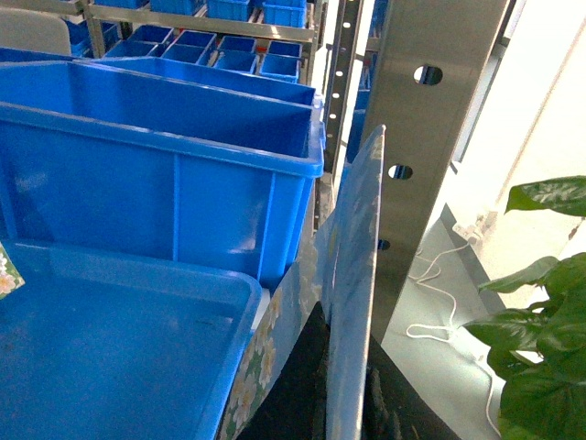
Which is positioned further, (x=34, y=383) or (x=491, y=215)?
(x=491, y=215)

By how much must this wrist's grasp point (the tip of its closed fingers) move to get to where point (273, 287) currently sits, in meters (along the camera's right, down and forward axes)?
(-0.041, 0.049, 0.338)

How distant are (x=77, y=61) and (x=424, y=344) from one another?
1324 millimetres

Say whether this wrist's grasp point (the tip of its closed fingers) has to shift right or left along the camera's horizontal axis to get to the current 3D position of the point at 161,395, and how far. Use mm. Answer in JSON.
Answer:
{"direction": "left", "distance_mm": 125}

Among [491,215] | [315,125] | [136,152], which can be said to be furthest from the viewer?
[491,215]

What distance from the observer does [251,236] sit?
0.405 meters

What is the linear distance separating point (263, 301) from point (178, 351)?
0.342 ft

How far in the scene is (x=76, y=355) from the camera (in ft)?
1.076

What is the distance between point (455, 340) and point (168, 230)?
4.209 ft

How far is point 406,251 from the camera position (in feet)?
0.734

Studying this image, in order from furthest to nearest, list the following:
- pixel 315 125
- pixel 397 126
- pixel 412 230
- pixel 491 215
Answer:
pixel 491 215 → pixel 315 125 → pixel 412 230 → pixel 397 126

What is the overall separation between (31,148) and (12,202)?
3.16 inches

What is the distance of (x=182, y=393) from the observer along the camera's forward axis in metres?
0.308

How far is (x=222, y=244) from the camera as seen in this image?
412mm

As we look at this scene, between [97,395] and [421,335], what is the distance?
1.277m

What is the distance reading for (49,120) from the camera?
350 mm

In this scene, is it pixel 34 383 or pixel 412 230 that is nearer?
pixel 412 230

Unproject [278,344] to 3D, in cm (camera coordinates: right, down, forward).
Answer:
(-0.9, 4.7, 14.8)

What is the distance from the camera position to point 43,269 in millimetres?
417

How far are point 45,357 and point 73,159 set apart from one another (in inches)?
7.59

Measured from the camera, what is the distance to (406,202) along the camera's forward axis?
0.670ft

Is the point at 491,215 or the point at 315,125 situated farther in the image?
the point at 491,215

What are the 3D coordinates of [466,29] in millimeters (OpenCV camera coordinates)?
(71, -85, 155)

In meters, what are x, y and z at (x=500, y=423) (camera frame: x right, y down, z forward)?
(0.503, 0.494, 0.911)

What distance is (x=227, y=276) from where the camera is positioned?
410mm

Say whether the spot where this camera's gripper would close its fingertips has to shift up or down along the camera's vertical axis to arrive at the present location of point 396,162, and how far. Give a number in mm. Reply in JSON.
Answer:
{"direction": "up", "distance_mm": 57}

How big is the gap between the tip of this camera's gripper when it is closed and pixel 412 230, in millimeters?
128
